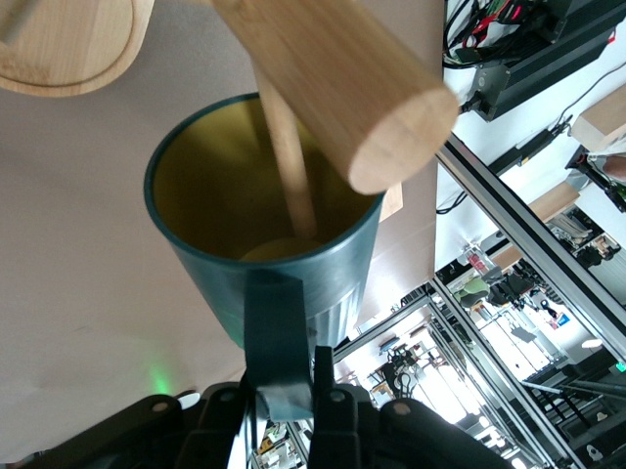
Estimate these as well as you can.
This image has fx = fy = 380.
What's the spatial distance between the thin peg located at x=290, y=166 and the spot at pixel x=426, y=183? 77.8cm
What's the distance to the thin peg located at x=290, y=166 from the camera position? 13.5cm
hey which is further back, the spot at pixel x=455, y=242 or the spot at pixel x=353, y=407 The spot at pixel x=455, y=242
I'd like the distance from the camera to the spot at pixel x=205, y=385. 124.5cm
